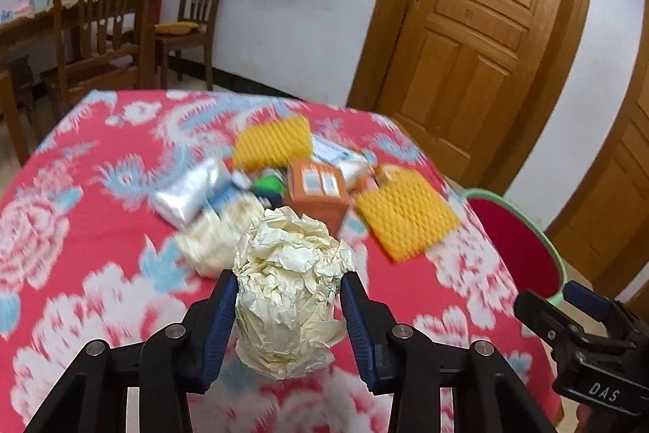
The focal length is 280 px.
Question: Please work out how wide the white wrapper located at [289, 268] is. In cm, please.
Answer: 3.8 centimeters

Question: Okay, the white wrapper located at [289, 268] versus the orange box: which one's closer to the camera?
Answer: the white wrapper

